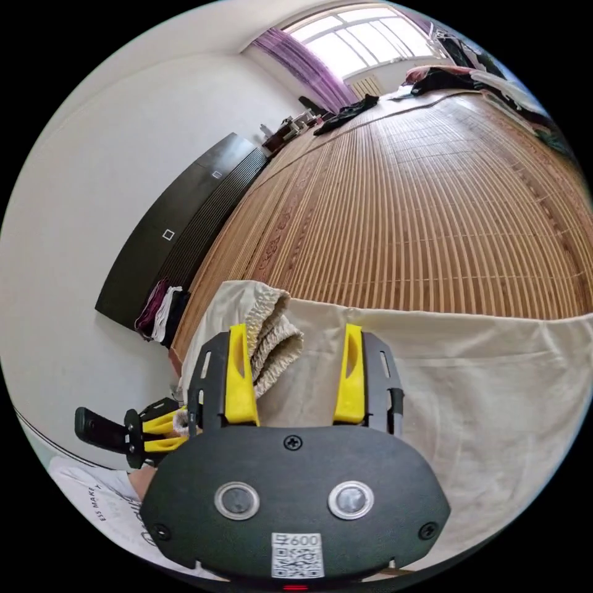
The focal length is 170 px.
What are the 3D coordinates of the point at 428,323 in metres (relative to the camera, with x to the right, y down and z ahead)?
(0.195, 0.028, 0.204)

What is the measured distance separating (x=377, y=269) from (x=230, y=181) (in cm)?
304.8

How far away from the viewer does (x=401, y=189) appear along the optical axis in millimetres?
355

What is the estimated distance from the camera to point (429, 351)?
0.192 m

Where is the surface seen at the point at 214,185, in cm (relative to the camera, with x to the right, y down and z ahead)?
(-123.7, -185.1, 220.0)

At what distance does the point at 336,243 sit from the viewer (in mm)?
460

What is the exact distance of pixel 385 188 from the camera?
15.71 inches

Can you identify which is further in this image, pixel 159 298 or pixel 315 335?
pixel 159 298

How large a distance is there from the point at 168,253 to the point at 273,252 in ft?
6.526

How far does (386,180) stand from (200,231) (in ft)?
7.926

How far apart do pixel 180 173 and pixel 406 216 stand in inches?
123.22

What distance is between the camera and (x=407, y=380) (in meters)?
0.201

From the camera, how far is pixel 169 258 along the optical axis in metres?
1.886

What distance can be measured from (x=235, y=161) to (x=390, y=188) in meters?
3.236

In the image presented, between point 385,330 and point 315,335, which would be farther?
point 315,335

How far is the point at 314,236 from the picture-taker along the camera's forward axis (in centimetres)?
55.1

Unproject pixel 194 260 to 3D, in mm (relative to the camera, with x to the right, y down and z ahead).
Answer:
(-1317, -571, 2072)

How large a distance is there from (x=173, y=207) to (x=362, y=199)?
2586mm

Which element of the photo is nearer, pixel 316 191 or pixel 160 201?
pixel 316 191

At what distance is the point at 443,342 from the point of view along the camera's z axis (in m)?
0.182

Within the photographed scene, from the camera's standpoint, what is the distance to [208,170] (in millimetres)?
2130

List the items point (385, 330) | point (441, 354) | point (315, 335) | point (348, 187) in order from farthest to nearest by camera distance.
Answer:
point (348, 187), point (315, 335), point (385, 330), point (441, 354)

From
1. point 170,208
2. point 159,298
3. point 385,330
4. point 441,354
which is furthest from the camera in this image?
point 170,208
